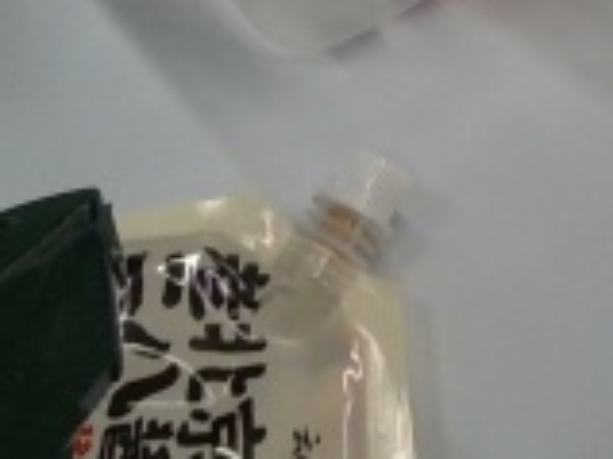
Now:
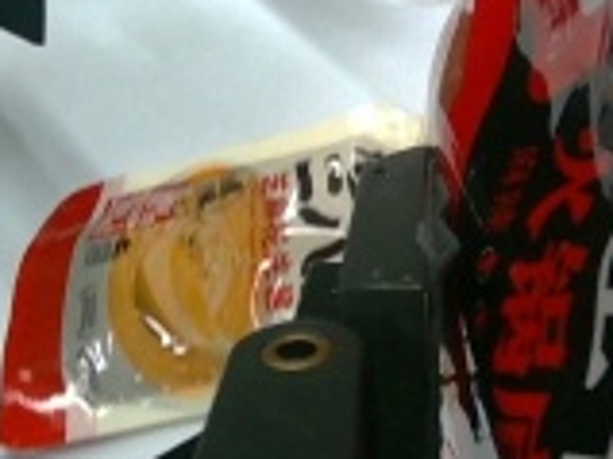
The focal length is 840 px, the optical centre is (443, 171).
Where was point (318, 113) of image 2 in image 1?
[166, 187]
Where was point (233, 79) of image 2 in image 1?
[68, 122]
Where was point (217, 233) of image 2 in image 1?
hidden
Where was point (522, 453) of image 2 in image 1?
moved
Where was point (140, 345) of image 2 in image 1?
out of view
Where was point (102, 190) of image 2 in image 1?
out of view
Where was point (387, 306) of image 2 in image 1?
on the gripper
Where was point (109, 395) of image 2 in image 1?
out of view
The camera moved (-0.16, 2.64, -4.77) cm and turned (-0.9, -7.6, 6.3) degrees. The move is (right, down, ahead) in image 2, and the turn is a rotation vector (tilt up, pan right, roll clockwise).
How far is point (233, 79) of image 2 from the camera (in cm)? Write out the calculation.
Match in image 1: (68, 122)
Lens distortion: small
With the camera's turn undone = (68, 122) rotated by (0.9, 7.6, -6.3) degrees = (191, 145)
Disparity in y = 145 - 79 = 66 px
Pixels from centre = 145 - 171 = -26 px
Depth = (focal length * move down - pixels from centre * move ahead) / disparity = (840 * 2.64 - (-26) * (-4.77)) / 66 = (2217.6 - 124.02) / 66 = 2093.58 / 66 = 31.7 cm
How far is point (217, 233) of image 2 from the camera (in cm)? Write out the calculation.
Match in image 1: hidden, so can't triangulate
Estimated depth ≈ 25.0 cm
